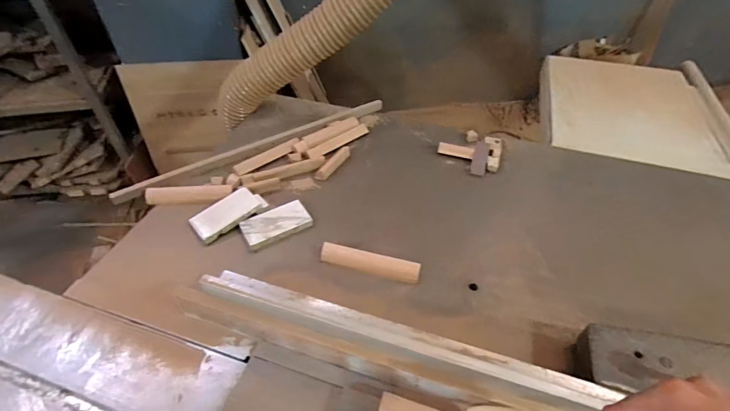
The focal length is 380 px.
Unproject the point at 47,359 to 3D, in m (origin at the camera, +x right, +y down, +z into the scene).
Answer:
(-0.473, 0.229, 0.568)

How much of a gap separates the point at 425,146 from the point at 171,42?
1212 millimetres

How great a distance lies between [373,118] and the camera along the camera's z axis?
101.2 cm

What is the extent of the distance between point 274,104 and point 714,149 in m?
1.144

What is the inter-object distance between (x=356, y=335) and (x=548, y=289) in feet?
1.176

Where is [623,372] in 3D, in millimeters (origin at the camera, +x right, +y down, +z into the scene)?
(344, 222, 507)

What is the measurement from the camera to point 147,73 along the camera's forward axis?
61.86 inches

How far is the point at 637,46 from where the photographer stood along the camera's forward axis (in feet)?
7.357

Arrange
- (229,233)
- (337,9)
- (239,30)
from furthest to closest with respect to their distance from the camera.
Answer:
(239,30)
(337,9)
(229,233)

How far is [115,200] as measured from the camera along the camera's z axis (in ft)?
2.575

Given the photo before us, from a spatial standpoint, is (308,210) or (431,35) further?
(431,35)

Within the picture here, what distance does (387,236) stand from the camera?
786 mm

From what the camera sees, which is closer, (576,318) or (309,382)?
(309,382)

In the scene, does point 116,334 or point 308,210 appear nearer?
point 116,334

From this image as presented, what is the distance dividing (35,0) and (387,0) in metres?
1.204

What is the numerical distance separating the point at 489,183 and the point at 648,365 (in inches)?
17.63

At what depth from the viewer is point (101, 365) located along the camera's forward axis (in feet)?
1.840

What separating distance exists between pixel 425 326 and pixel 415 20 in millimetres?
2250

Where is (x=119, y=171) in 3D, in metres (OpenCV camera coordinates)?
(-1.108, -0.155, 1.725)

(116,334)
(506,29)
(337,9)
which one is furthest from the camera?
(506,29)

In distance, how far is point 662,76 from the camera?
1263 millimetres

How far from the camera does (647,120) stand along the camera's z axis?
1072 millimetres

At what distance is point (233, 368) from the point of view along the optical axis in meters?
0.561
